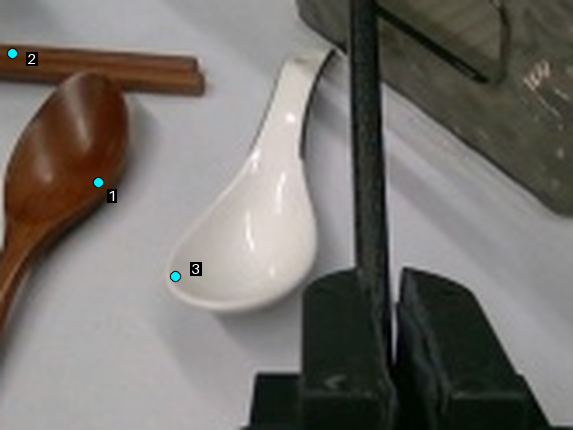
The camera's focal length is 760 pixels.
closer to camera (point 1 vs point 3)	point 3
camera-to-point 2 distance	310 millimeters
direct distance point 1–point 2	92 millimeters
